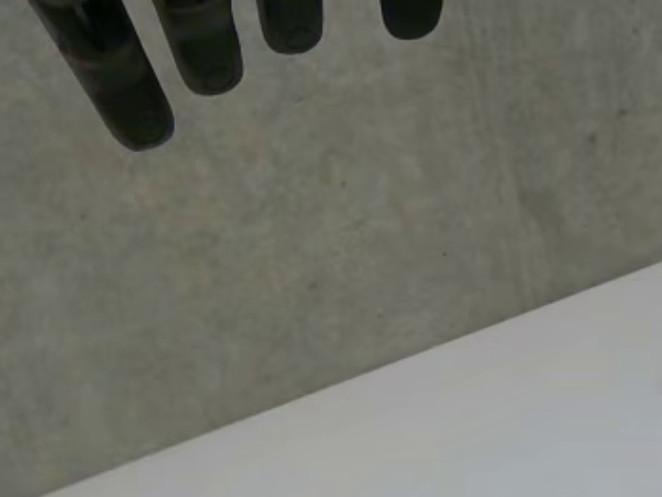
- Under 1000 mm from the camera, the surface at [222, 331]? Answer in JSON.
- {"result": true}
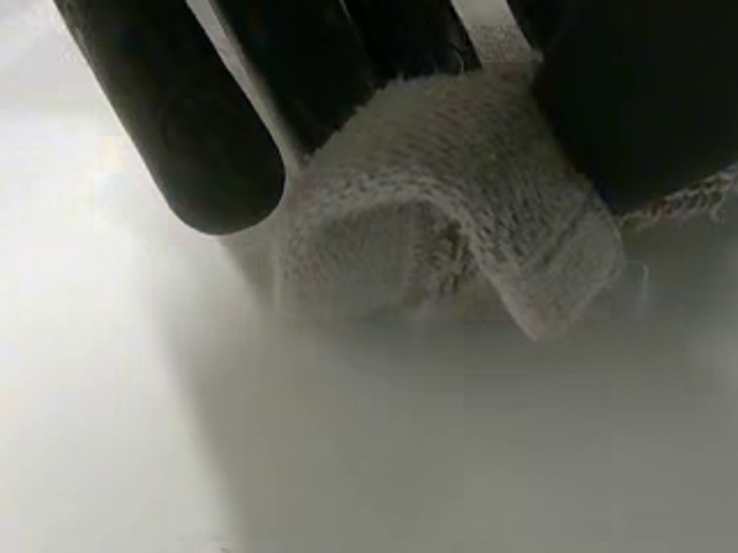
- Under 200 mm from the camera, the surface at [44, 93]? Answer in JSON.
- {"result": false}
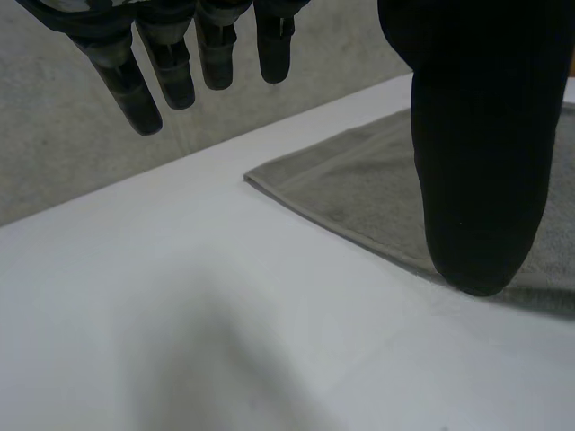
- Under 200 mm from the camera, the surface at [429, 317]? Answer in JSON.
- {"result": false}
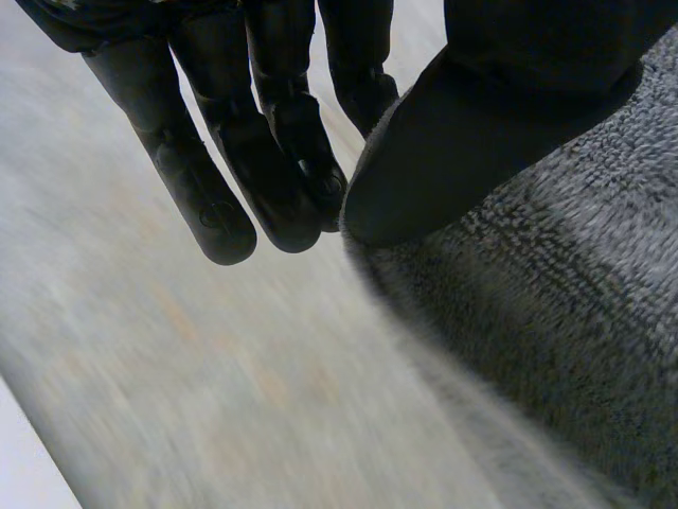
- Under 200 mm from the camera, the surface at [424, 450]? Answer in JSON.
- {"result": false}
